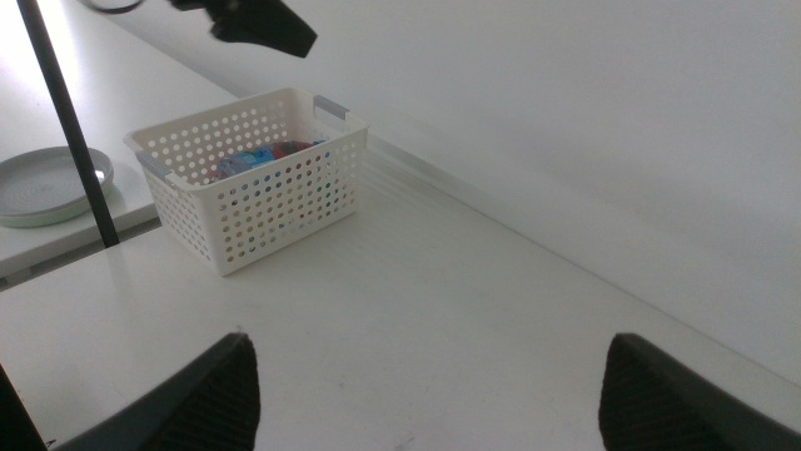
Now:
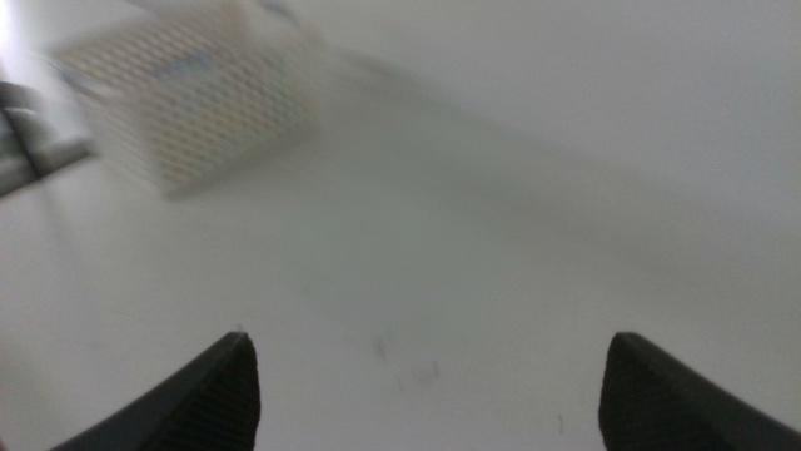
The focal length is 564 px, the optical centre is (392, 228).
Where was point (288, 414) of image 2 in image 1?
out of view
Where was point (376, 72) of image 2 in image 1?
[412, 161]
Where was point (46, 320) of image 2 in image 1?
[113, 385]
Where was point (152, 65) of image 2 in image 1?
[215, 149]
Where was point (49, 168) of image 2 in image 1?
[116, 237]
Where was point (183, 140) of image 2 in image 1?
[241, 226]
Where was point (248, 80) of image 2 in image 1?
[301, 175]
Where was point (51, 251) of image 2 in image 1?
[119, 318]
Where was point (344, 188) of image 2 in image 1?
[378, 276]
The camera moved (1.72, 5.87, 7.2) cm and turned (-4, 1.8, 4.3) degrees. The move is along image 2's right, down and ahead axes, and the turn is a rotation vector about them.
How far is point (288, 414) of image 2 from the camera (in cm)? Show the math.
Same point in image 1: out of view, so can't triangulate
Depth ≈ 41.9 cm
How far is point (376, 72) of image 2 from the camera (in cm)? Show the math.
Same point in image 1: (412, 161)
Lens distortion: small
Corrected for the turn = (412, 161) rotated by (4, -1.8, -4.3) degrees = (388, 120)
Disparity in y = 120 - 72 = 48 px
Pixels from centre = 120 - 228 = -108 px
Depth = (focal length × move down - pixels from centre × move ahead) / disparity = (564 × 5.87 - (-108) × 7.2) / 48 = (3310.68 - (-777.6)) / 48 = 4088.28 / 48 = 85.2 cm
